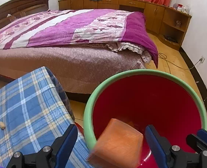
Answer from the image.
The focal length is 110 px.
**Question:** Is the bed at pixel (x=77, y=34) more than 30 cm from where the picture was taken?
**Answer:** yep

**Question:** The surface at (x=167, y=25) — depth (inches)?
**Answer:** 75.5 in

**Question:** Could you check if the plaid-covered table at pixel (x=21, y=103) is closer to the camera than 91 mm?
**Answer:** nope

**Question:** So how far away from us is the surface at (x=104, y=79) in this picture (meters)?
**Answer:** 0.615 m

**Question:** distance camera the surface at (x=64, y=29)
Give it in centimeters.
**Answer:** 69.3 cm

